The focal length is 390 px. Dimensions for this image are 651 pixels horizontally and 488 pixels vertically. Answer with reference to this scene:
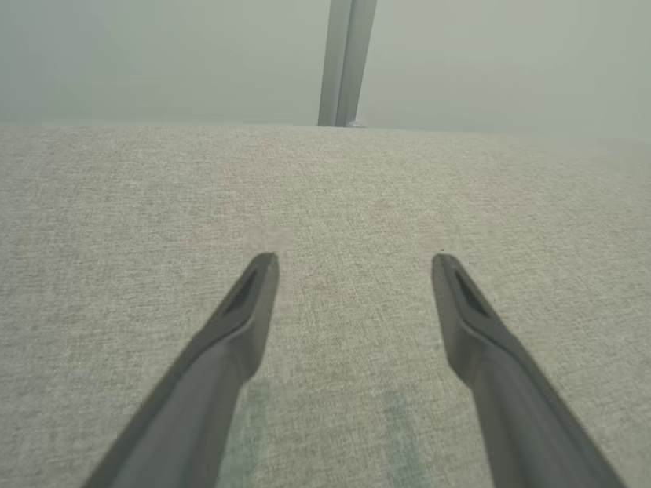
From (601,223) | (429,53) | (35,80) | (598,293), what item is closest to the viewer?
(598,293)

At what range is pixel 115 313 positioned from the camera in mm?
144

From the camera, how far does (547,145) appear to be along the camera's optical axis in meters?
0.363

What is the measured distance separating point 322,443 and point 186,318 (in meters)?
0.068

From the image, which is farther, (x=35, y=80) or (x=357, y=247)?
(x=35, y=80)

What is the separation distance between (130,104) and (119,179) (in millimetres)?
384

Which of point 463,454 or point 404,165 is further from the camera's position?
point 404,165

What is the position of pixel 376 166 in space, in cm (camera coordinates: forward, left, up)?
(26.7, -3.6, 5.4)

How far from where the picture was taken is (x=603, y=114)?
2.471 feet

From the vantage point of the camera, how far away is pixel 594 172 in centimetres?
32.0

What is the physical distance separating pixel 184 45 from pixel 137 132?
0.306m

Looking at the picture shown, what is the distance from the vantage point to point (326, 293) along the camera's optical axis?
16.6cm

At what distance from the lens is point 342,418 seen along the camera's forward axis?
0.126 m

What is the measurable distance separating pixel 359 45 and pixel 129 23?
1.009 feet

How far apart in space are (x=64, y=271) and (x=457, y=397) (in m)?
0.159

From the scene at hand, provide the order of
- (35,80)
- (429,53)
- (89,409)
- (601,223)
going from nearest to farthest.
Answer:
(89,409) < (601,223) < (35,80) < (429,53)

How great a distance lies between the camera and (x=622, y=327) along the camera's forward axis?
173mm

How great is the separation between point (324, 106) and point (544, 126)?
460 mm

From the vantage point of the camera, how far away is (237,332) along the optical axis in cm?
8.4

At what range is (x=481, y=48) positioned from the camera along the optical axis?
0.622m

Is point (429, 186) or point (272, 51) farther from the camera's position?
point (272, 51)

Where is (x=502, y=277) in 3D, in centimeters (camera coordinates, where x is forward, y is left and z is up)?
(19.0, -9.0, -1.7)

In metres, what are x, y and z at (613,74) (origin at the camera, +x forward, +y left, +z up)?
(0.700, -0.560, 0.332)
